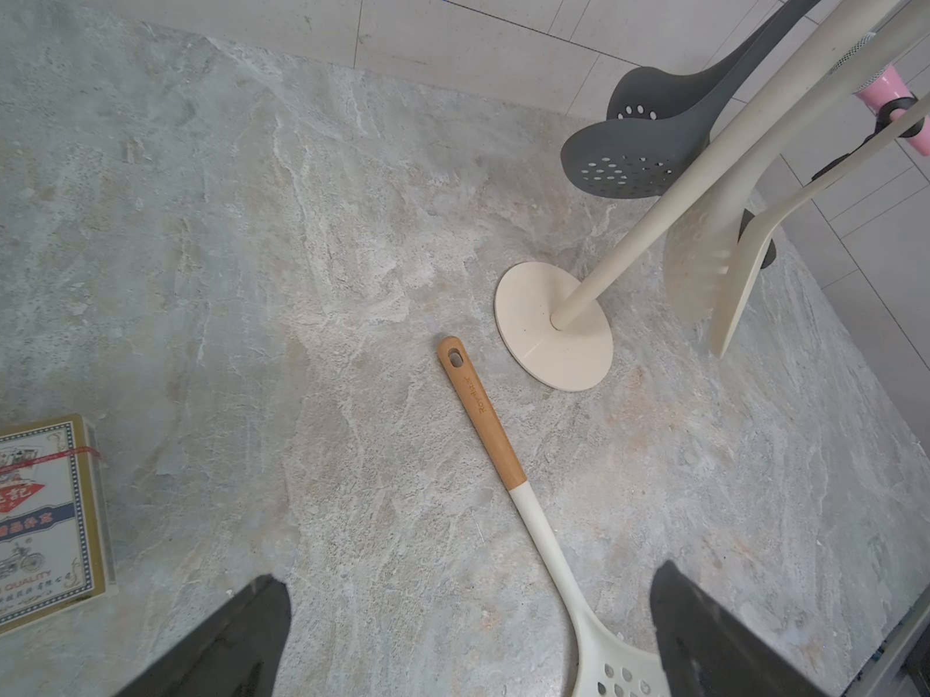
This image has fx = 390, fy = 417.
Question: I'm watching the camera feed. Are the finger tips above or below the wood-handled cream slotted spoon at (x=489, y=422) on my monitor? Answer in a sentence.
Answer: The finger tips appear below the wood-handled cream slotted spoon at (x=489, y=422) in the picture.

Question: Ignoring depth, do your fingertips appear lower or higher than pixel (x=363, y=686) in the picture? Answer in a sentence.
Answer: In the picture, the fingertips appear higher than pixel (x=363, y=686).

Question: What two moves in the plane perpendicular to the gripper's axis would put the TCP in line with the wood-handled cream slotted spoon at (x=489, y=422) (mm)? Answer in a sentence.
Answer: Go 12 millimetres to the right and 86 millimetres down.

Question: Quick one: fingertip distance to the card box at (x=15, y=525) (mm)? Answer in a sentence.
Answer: I'd put it at 230 millimetres.

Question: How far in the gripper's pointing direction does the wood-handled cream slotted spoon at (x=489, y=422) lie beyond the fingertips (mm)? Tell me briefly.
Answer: 188 millimetres forward.

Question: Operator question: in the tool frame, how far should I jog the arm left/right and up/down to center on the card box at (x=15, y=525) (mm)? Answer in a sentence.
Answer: The in-plane displacement from the gripper axis to the card box at (x=15, y=525) amounts to 212 millimetres to the left and 55 millimetres down.

